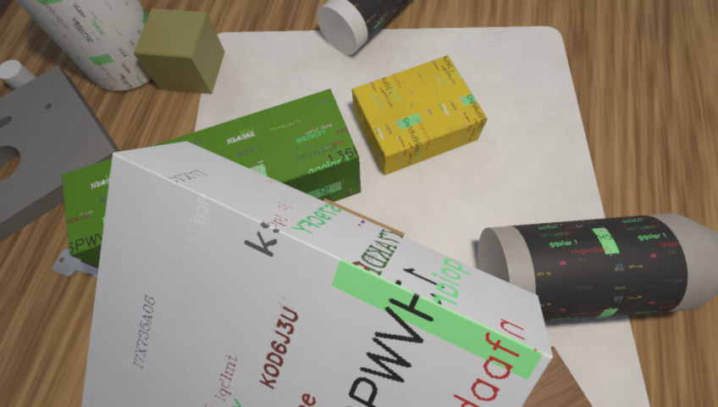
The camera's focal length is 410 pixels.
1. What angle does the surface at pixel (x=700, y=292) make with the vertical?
42 deg
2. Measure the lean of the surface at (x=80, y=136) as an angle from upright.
90 deg
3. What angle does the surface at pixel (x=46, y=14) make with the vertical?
0 deg
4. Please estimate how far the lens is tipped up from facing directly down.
22 deg
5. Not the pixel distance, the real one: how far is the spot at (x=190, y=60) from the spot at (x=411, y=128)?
187 mm
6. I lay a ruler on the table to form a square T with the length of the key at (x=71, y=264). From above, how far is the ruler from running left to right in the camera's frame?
67 deg
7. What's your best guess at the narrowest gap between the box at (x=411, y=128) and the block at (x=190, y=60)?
130 mm
